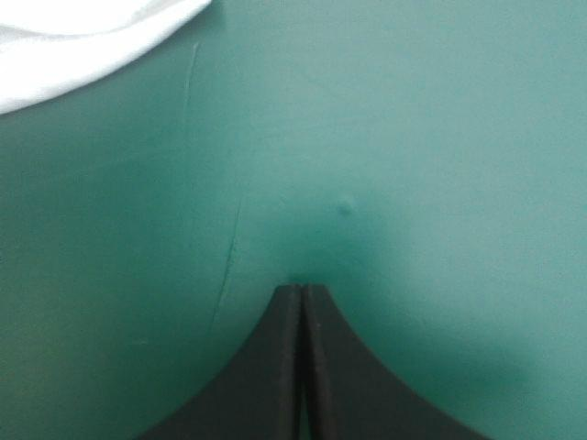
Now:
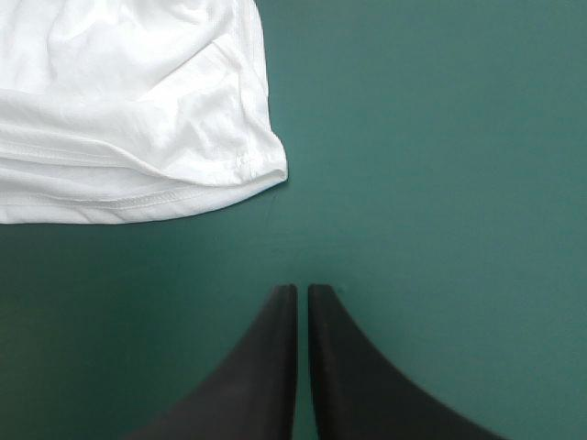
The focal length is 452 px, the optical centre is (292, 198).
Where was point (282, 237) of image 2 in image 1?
[221, 120]
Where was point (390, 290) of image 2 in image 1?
[443, 195]
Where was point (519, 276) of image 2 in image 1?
out of view
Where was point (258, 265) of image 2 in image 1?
[181, 178]
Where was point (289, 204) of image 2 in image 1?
[229, 55]
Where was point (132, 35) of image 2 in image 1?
out of view
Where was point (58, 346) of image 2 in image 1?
out of view
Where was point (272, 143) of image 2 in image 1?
out of view
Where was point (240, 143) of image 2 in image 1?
out of view
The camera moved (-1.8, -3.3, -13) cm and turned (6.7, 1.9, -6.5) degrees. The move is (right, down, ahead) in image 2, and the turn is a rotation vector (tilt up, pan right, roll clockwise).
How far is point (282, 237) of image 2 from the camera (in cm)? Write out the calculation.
Same point in image 1: (221, 120)
Lens distortion: small
Corrected for the turn = (221, 120) rotated by (-6.7, -1.9, 6.5) degrees = (213, 165)
Parallax in y = 165 - 237 = -72 px
Pixels from centre = 165 - 198 = -33 px
Depth = (focal length * move down - pixels from centre * move ahead) / parallax = (452 * (-3.3) - (-33) * (-13)) / (-72) = (-1491.6 - 429) / (-72) = -1920.6 / (-72) = 26.7 cm
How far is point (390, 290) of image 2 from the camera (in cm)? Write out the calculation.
Same point in image 1: (443, 195)
Lens distortion: small
Corrected for the turn = (443, 195) rotated by (-6.7, -1.9, 6.5) degrees = (424, 264)
Parallax in x = 424 - 390 = 34 px
Pixels from centre = 424 - 292 = 132 px
Depth = (focal length * move right - pixels from centre * move ahead) / parallax = (452 * (-1.8) - 132 * (-13)) / 34 = (-813.6 - (-1716)) / 34 = 902.4 / 34 = 26.5 cm
